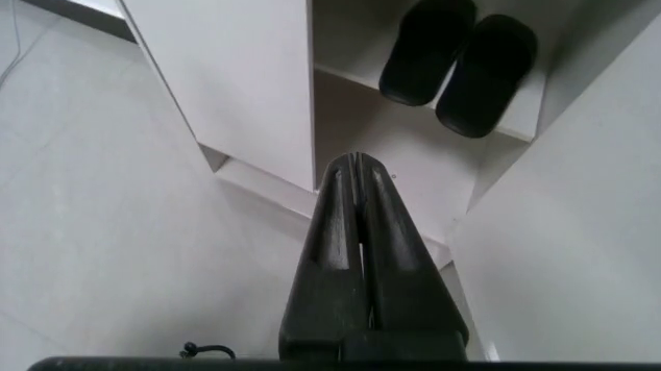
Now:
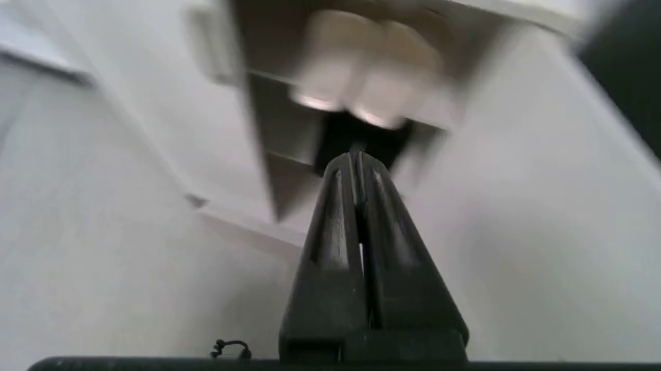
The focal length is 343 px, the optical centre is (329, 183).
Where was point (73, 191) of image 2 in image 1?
[70, 142]
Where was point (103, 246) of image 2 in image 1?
[94, 206]
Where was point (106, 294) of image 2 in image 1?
[90, 264]
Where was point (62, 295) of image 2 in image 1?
[37, 261]
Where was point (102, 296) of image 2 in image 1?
[84, 266]
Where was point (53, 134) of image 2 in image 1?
[60, 82]
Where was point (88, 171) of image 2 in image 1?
[90, 122]
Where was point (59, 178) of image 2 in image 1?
[58, 128]
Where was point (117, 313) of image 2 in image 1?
[98, 288]
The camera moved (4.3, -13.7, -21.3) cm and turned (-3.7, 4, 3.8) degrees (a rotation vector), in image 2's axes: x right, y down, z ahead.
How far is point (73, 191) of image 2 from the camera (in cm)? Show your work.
In image 1: (70, 142)
Lens distortion: small
Corrected for the turn = (70, 142) rotated by (3.7, -4, -3.8) degrees = (25, 136)
Disparity in y = 136 - 191 = -55 px
Pixels from centre = 136 - 183 = -47 px
Depth = (focal length * move down - pixels from centre * move ahead) / disparity = (343 * (-13.7) - (-47) * (-21.3)) / (-55) = (-4699.1 - 1001.1) / (-55) = -5700.2 / (-55) = 103.6 cm
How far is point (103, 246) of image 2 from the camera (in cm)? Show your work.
In image 1: (94, 206)
Lens distortion: small
Corrected for the turn = (94, 206) rotated by (3.7, -4, -3.8) degrees = (59, 202)
Disparity in x = 59 - 103 = -44 px
Pixels from centre = 59 - 329 = -270 px
Depth = (focal length * move right - pixels from centre * move ahead) / disparity = (343 * 4.3 - (-270) * (-21.3)) / (-44) = (1474.9 - 5751) / (-44) = -4276.1 / (-44) = 97.2 cm
